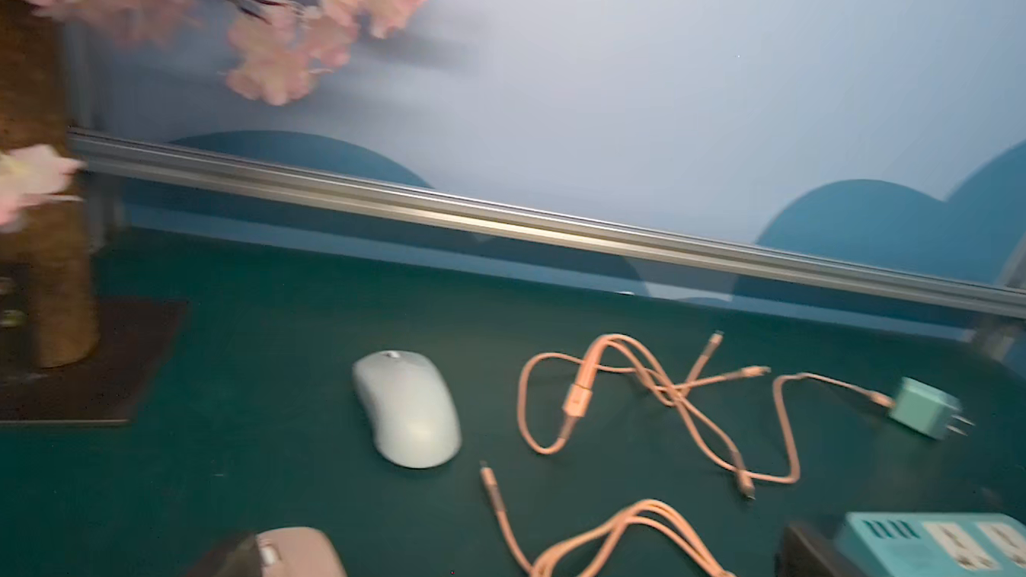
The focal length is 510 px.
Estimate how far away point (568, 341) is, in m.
0.493
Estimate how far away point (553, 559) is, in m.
0.291
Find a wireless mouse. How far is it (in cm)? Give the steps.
Pixel: (403, 392)
Opposite edges: (388, 350), (429, 467)
Apparent size = √((429 − 388)² + (467 − 350)²) = 124 px
Physical size ≈ 8.7 cm
Depth = focal length × physical size ÷ apparent size = 510 × 8.7 ÷ 124 = 35.8 cm
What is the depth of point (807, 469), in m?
0.411
